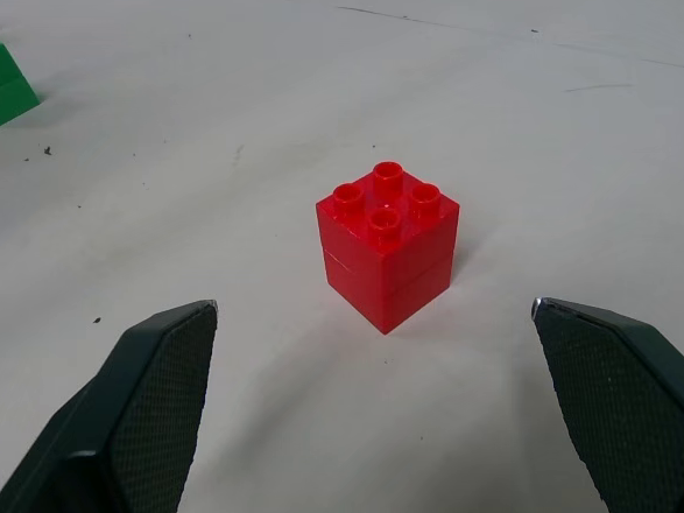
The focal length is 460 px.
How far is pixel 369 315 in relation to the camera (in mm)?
149

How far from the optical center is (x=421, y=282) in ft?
0.474

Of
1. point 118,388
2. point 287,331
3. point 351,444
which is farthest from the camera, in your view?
point 287,331

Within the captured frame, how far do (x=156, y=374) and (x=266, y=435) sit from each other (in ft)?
0.215

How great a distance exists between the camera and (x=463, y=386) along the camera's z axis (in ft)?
0.432

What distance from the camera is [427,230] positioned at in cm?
13.1

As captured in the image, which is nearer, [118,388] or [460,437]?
[118,388]

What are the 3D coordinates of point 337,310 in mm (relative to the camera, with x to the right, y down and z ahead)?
(-2, 18, 156)

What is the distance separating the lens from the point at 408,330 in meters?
0.148

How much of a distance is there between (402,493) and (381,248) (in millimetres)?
62

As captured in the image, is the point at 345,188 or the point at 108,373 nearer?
the point at 108,373

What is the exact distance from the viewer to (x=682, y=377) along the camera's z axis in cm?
6.6

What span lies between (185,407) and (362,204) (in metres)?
0.080

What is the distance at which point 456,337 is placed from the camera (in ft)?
0.474

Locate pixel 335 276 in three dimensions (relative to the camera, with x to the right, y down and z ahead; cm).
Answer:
(-0.2, 0.7, 15.6)

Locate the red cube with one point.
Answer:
[387, 245]

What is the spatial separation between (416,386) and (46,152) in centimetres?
23.8

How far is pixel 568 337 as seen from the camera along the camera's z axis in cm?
8.8
